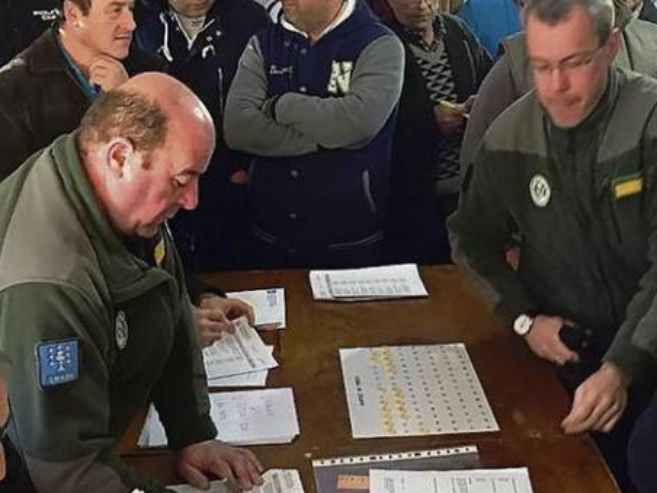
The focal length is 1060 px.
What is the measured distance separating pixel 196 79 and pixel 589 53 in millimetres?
1641

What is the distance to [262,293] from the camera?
2.58 meters

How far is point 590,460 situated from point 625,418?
40 cm

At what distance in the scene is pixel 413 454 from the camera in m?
1.84

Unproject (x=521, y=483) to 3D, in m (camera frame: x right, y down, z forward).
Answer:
(0.32, 0.39, 1.74)

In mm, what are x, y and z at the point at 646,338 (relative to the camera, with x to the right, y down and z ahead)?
(620, 179, 2045)

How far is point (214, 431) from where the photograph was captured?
1.90 meters

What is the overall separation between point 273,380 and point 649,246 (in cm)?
82

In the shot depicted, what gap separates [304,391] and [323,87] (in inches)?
46.0

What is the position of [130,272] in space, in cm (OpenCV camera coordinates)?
(-32, 4, 172)

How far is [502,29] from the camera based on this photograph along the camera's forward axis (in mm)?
3976

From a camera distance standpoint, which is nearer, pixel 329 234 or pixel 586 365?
pixel 586 365

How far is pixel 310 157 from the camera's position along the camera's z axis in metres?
3.01

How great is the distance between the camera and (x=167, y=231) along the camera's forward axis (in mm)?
2095

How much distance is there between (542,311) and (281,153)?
985mm

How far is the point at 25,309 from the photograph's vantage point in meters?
1.55

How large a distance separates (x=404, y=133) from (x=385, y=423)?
1.48m

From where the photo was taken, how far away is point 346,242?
3.11 metres

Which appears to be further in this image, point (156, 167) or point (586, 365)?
point (586, 365)

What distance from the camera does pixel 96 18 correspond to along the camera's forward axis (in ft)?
8.62

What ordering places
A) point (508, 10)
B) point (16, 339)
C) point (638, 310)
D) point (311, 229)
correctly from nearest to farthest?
point (16, 339), point (638, 310), point (311, 229), point (508, 10)

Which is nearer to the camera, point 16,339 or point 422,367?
point 16,339

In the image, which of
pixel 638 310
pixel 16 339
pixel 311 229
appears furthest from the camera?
pixel 311 229
